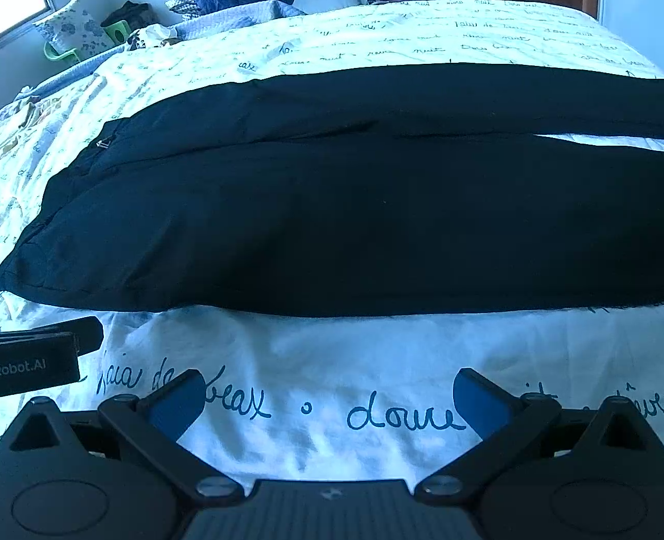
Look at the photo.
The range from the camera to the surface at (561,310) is 17.1 centimeters.
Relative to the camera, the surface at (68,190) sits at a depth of 37.2 centimeters.
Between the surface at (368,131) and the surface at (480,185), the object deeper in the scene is the surface at (368,131).
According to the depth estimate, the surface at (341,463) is 14.4 centimeters from the camera.
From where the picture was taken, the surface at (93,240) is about 28.5 centimeters away.
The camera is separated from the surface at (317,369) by 17.7 centimeters.
